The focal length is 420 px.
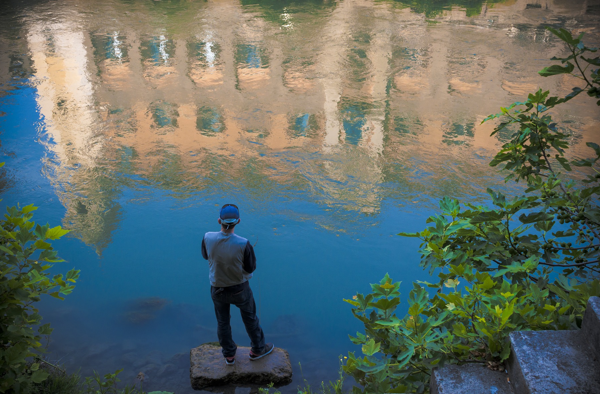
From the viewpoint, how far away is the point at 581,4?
1594cm

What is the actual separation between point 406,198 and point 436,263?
5040mm

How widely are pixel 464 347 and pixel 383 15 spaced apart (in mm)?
16745

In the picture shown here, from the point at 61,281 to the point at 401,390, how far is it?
205 centimetres

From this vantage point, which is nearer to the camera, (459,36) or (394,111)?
(394,111)

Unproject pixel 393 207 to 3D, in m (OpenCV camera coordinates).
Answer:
(1.56, 0.17, 7.06)

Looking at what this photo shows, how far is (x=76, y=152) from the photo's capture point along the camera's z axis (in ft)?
29.1

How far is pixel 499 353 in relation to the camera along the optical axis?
1.96m

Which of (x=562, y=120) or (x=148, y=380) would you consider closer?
(x=148, y=380)

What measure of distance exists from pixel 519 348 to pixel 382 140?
25.5 feet

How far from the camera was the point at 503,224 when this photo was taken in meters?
2.45

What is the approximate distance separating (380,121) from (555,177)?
7.77m

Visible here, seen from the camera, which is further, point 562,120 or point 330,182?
point 562,120

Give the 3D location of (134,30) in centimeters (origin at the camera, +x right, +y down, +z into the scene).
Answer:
(-611, -615, 1556)

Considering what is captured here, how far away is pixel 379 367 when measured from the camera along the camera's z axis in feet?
6.72

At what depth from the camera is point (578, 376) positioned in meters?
1.73

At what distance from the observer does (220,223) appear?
12.0ft

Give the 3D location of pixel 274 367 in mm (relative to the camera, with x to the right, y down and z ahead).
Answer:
(-247, 1666, 4133)

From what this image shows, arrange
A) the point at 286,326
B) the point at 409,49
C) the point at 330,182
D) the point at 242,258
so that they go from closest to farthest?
the point at 242,258
the point at 286,326
the point at 330,182
the point at 409,49

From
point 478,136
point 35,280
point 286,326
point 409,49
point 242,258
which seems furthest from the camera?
point 409,49

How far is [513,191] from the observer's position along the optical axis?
7596mm

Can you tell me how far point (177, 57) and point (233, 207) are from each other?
12170 mm

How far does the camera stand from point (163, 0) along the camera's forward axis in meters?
17.9
